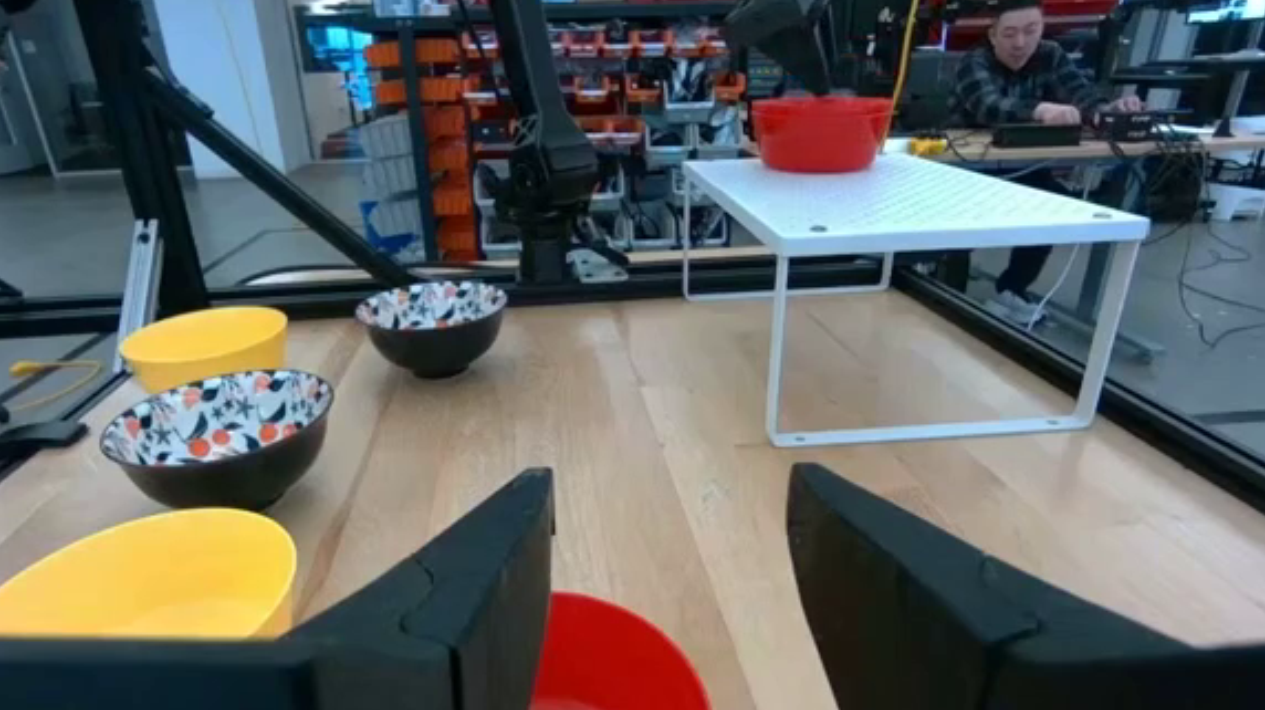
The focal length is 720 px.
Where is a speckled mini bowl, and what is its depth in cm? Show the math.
Position in the image: (427, 348)
Edge pixels: (368, 329), (498, 329)
Span in the image = 498 - 368 = 130 px
Real span ~ 9.8 cm
Distance from the camera = focal length * real span / span in the image = 720 * 9.8 / 130 = 54.3 cm
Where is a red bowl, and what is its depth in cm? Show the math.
Position in the image: (821, 133)
Edge pixels: (757, 134), (883, 134)
Span in the image = 883 - 757 = 126 px
Real span ~ 10.8 cm
Distance from the camera = focal length * real span / span in the image = 720 * 10.8 / 126 = 61.7 cm
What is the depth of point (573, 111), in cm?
226.9
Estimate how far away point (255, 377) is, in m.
0.457
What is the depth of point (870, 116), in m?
0.612
